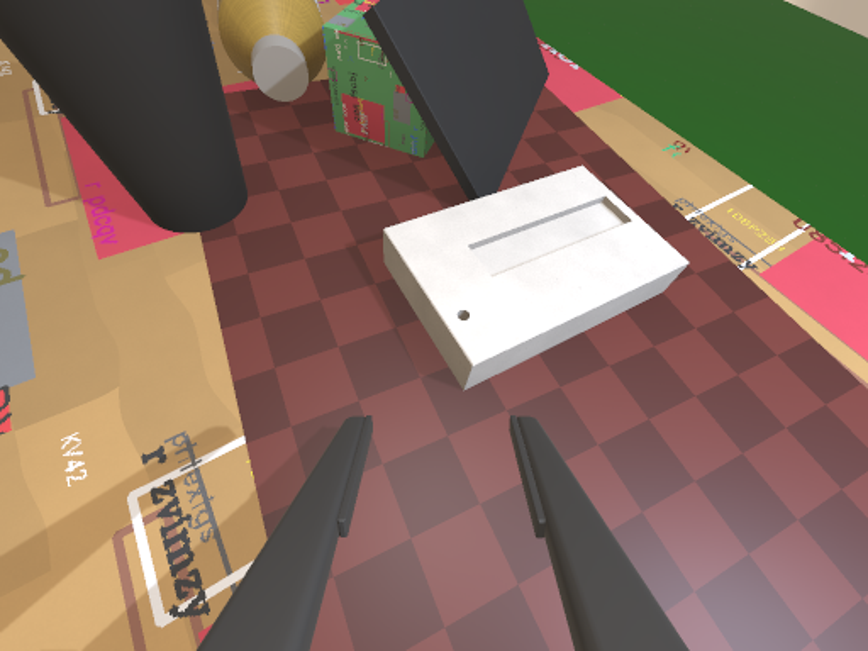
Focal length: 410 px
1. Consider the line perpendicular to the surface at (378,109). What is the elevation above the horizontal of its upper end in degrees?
0 degrees
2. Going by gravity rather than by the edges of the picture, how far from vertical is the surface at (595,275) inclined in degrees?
90 degrees
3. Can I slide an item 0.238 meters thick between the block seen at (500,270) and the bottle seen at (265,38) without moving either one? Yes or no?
No
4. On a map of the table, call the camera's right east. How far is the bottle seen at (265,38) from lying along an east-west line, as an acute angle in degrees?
74 degrees
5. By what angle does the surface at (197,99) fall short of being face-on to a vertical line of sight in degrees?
84 degrees
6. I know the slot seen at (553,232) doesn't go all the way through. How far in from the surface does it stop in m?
0.004 meters
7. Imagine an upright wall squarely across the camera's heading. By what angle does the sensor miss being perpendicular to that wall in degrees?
33 degrees
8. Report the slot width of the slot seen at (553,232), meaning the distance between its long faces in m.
0.020 meters
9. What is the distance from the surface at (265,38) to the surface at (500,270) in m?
0.186 meters
